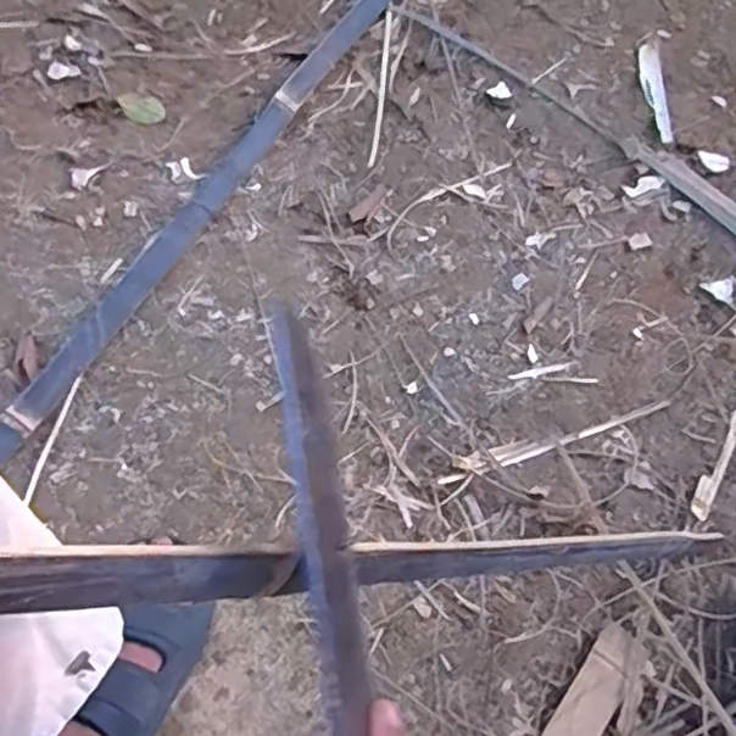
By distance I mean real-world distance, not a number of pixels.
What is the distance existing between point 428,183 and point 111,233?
35.7 cm

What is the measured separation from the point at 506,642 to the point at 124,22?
85.5 cm

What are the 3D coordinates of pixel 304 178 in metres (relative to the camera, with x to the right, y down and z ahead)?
(-0.074, -0.218, 0.854)

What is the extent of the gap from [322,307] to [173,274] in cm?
16.0

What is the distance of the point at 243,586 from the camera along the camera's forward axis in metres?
0.285

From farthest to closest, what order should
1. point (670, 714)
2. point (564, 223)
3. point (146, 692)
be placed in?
point (564, 223) → point (670, 714) → point (146, 692)

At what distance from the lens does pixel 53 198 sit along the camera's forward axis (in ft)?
2.706

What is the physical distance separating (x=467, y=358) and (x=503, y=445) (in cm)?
9.7

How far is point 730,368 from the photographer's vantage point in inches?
30.70

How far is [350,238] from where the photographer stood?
2.666 feet

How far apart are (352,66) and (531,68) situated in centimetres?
22.8

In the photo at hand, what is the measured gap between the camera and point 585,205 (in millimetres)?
848

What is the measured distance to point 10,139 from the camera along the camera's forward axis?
0.851m

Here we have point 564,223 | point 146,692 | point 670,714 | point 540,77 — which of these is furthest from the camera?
point 540,77

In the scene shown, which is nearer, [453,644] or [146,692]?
[146,692]

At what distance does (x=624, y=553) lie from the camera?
521 millimetres

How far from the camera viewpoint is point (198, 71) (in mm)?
915

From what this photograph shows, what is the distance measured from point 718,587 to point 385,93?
2.159 feet

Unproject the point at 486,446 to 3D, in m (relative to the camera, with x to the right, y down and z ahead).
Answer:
(0.116, 0.077, 0.722)

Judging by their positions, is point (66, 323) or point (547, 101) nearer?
point (66, 323)

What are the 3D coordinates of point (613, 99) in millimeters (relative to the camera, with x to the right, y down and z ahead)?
(304, -333, 920)

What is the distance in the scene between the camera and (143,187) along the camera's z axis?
2.739ft
